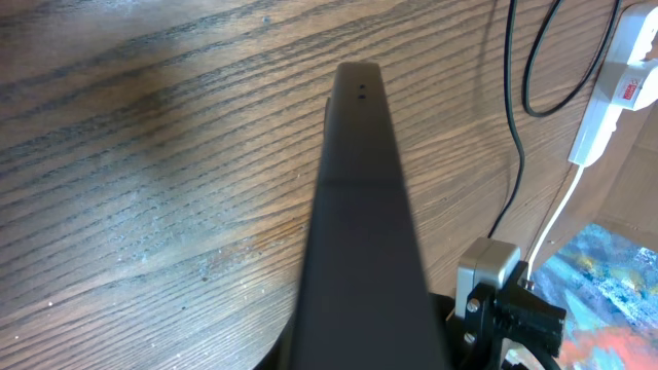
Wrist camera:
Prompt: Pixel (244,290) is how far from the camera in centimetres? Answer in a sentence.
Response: The distance from the camera to pixel (244,290) is 22.2cm.

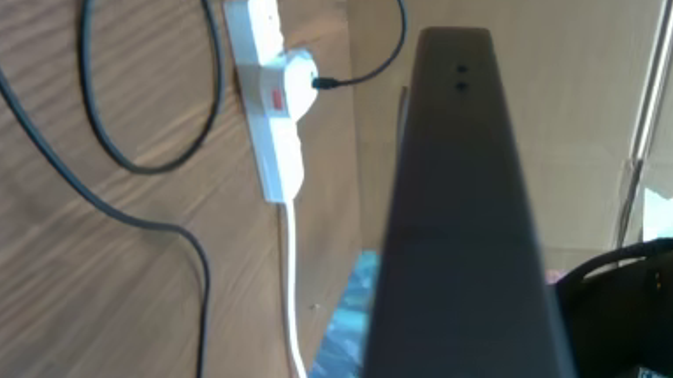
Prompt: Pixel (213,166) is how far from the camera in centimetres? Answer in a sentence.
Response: The distance from the camera to pixel (213,166) is 49.3cm.

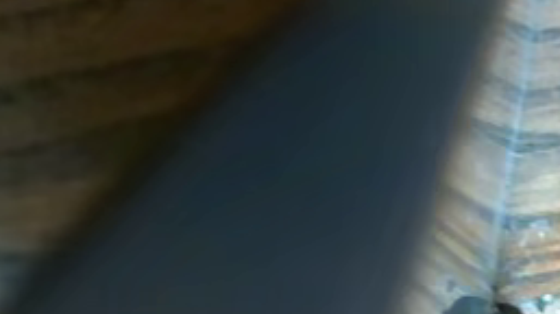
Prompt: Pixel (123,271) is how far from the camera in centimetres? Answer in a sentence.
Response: The distance from the camera to pixel (123,271) is 7.8cm.

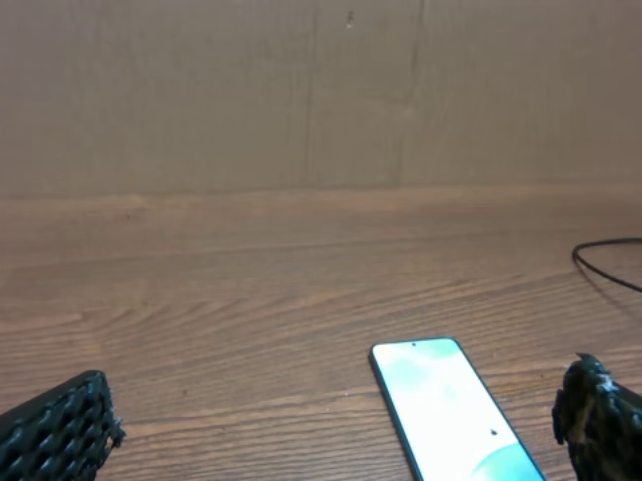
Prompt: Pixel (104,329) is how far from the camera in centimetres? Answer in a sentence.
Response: The distance from the camera to pixel (104,329) is 35.7cm.

